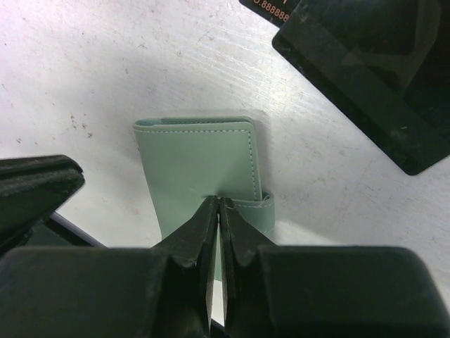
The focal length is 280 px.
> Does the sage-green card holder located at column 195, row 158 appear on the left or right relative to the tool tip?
Left.
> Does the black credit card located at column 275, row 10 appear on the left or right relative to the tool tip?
Right.
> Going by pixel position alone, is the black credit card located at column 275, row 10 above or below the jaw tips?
Above.
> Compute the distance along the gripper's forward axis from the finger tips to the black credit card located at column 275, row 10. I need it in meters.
0.042m.
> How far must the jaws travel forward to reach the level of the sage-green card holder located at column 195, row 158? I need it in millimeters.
21mm.
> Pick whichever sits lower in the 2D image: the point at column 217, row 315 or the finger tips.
The point at column 217, row 315.
